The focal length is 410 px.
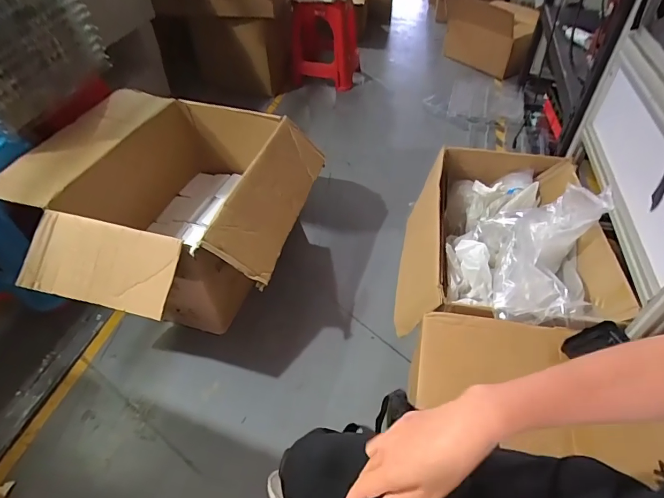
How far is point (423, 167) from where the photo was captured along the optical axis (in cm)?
178.9

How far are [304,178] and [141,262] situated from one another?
1.668 ft

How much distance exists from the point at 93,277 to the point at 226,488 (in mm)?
570

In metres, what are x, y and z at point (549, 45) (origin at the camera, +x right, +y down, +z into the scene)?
(0.867, -0.808, 1.564)

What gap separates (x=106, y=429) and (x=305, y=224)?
87.1cm

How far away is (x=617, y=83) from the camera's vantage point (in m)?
1.008

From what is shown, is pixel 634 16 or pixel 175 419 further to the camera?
pixel 175 419

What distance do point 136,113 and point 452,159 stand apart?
0.958 m

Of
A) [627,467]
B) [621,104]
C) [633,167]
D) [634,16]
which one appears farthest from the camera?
[633,167]

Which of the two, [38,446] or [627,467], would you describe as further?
[38,446]

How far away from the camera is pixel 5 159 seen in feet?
3.726

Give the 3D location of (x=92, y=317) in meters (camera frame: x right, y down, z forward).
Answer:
(-0.717, 0.208, 1.280)

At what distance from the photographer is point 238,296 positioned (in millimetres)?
1211

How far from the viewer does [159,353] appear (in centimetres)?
122.4

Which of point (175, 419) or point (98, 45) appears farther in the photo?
point (98, 45)

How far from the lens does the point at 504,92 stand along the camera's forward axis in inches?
73.68

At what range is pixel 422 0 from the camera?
2.278 m

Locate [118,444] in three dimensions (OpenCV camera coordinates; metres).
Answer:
(-0.526, 0.486, 1.048)

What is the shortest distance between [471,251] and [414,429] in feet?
1.968

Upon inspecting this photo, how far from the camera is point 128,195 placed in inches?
52.53

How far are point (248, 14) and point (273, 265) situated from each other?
1.237 m

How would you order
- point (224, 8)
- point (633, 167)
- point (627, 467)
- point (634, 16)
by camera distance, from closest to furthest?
point (627, 467), point (634, 16), point (633, 167), point (224, 8)

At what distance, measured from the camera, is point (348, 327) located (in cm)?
129.9
